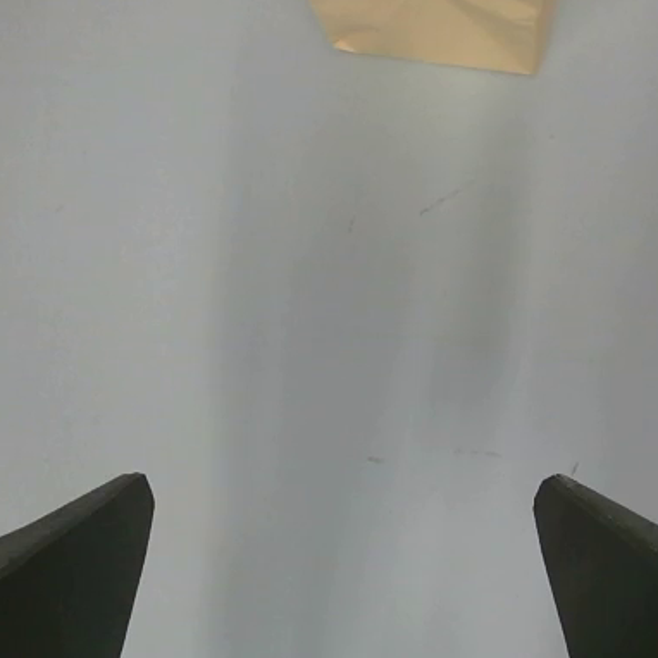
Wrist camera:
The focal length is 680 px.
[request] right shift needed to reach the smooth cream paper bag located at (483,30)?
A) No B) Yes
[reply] B
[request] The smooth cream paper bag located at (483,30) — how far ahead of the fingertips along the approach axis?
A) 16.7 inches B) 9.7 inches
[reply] B
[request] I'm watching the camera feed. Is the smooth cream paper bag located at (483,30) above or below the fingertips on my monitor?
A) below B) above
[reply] B
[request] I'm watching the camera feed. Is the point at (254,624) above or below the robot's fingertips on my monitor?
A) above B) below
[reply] B
